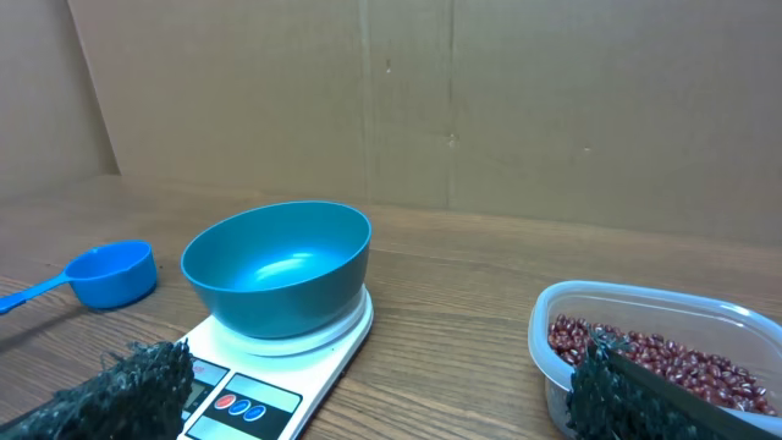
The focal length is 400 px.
Fingertips to the small blue scoop: how far? (in m) About 0.447 m.
Move the end effector until it points at the white scale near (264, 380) — how far in each direction, sideways and vertical? (in m) 0.098 m to the left, 0.174 m down.
How deep is the white scale relative to the fingertips, in the gripper's pointing direction? (in m) About 0.157 m.
